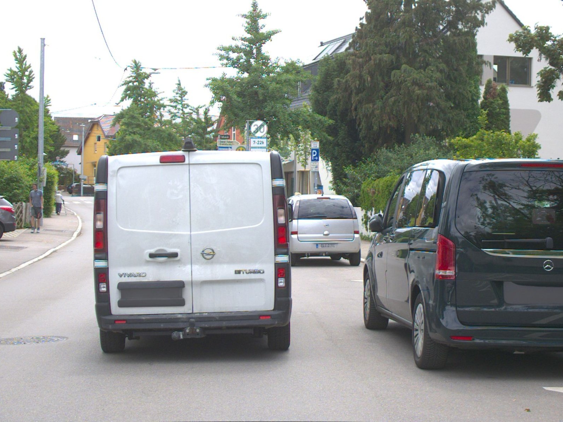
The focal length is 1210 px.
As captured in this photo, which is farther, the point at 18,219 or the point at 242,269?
the point at 18,219

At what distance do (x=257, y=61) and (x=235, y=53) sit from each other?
3.08 ft

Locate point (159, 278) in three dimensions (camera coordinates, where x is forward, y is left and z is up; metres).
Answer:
(10.65, 1.08, -0.60)

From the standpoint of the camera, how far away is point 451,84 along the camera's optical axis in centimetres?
4496

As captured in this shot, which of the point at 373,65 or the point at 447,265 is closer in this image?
the point at 447,265

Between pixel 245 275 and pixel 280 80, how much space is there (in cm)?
3190

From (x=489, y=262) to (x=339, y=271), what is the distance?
595 inches

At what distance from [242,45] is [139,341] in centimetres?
3295

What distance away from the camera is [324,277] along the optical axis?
74.6 feet

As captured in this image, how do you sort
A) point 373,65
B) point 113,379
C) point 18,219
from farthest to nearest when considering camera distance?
point 373,65 > point 18,219 > point 113,379

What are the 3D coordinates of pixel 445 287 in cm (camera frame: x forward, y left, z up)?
(1011, -137, -63)

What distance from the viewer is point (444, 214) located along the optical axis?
1007 cm

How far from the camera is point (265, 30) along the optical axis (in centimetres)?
4299

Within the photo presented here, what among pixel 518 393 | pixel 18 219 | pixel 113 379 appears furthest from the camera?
pixel 18 219

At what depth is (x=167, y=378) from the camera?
1011cm

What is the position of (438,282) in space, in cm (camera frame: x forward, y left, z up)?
(1001, -130, -59)

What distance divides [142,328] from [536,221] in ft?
12.3

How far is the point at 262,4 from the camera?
43017 mm

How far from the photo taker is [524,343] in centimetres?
982

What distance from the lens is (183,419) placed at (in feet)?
27.2

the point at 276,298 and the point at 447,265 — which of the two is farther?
the point at 276,298

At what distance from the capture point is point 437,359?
10226 millimetres

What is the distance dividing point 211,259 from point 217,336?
683 mm
